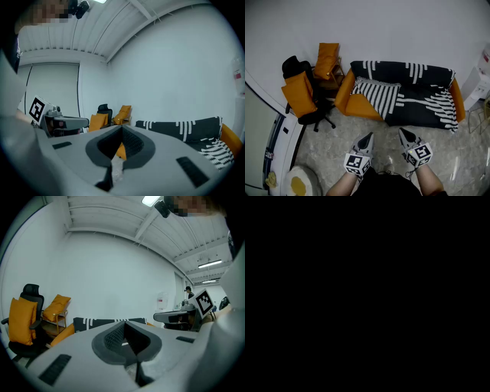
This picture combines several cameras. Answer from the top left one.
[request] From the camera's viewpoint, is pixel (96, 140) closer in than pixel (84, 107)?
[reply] Yes.
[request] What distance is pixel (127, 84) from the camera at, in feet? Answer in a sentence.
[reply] I'd estimate 4.5 ft.
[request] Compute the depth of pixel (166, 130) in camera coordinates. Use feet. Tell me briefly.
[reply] Maybe 2.3 ft.
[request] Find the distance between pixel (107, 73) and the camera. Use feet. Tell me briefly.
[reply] Approximately 6.1 ft.
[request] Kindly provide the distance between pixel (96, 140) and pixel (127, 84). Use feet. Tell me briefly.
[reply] About 4.6 ft.
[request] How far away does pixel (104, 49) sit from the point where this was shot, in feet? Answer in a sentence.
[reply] It's 4.9 ft away.
